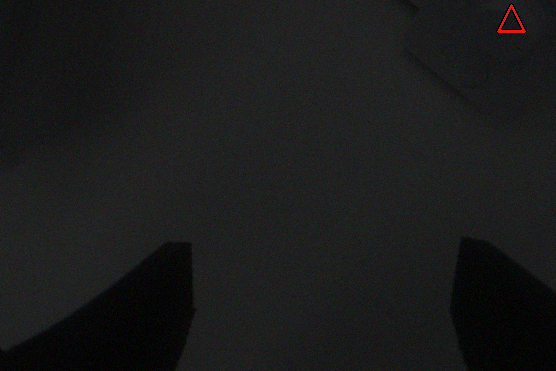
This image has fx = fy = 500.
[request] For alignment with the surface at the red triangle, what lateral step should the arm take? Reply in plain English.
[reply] That's 0.105 metres right.
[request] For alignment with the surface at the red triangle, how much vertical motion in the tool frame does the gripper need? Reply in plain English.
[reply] You need 0.038 metres up.
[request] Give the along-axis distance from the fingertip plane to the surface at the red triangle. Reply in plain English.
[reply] 0.177 metres in the pointing direction.
